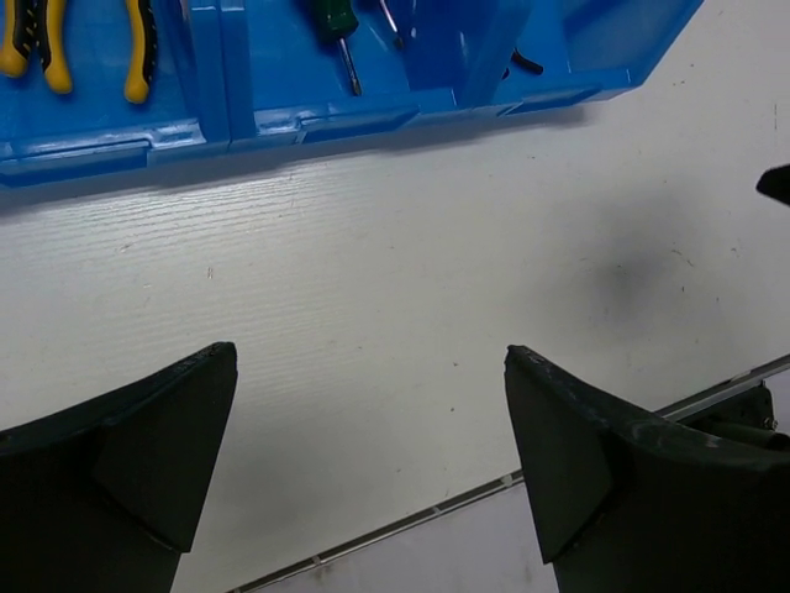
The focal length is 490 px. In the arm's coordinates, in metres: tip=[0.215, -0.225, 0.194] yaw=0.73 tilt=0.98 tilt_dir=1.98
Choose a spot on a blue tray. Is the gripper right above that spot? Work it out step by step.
Blue tray: pixel (87, 132)
Where the gripper would land: (261, 331)
Gap right in the image ≈ -0.093 m
Gap up in the image ≈ 0.098 m
Image right, in the arm's axes = (cos(yaw), sin(yaw)) = (cos(0.73), sin(0.73)) = (0.745, 0.667)
Image up, in the arm's axes = (-sin(yaw), cos(yaw)) = (-0.667, 0.745)
Move = gap right * image right + gap up * image up = -0.093 * (0.745, 0.667) + 0.098 * (-0.667, 0.745) = (-0.135, 0.011) m
Goal = tip + move = (0.215, -0.225) + (-0.135, 0.011) = (0.080, -0.214) m
Length of the move = sqrt((-0.135)^2 + 0.011^2) = 0.135 m
Lined up (within 0.02 m)? 0.135 >= 0.02, so no
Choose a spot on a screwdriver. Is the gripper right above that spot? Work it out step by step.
Screwdriver: pixel (336, 19)
Where the gripper would land: (261, 331)
Gap right in the image ≈ 0.037 m
Gap up in the image ≈ 0.196 m
Image right, in the arm's axes = (cos(yaw), sin(yaw)) = (cos(0.73), sin(0.73)) = (0.745, 0.667)
Image up, in the arm's axes = (-sin(yaw), cos(yaw)) = (-0.667, 0.745)
Move = gap right * image right + gap up * image up = 0.037 * (0.745, 0.667) + 0.196 * (-0.667, 0.745) = (-0.103, 0.171) m
Goal = tip + move = (0.215, -0.225) + (-0.103, 0.171) = (0.112, -0.054) m
Length of the move = sqrt((-0.103)^2 + 0.171^2) = 0.200 m
Lined up (within 0.02 m)? 0.200 >= 0.02, so no
